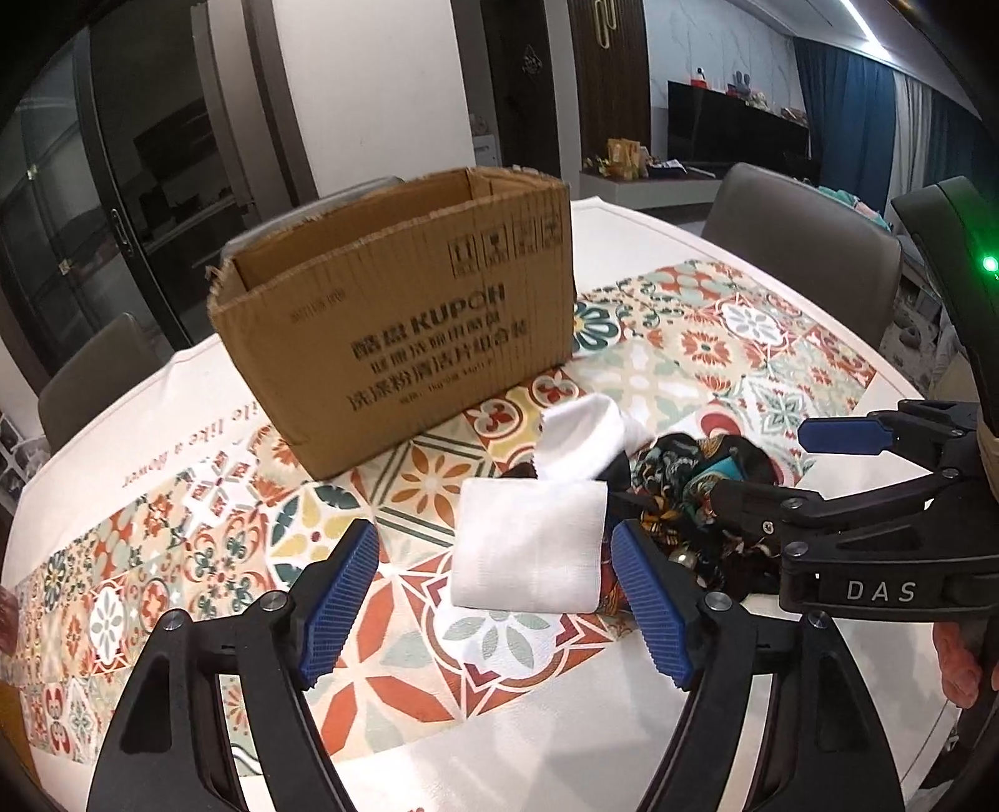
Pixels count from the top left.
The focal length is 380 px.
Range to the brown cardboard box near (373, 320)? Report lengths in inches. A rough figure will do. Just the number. 8
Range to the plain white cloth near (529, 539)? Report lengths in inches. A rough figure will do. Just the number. 8
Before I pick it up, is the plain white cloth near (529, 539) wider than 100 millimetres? Nope.
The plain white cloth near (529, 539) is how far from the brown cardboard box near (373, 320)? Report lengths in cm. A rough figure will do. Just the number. 15
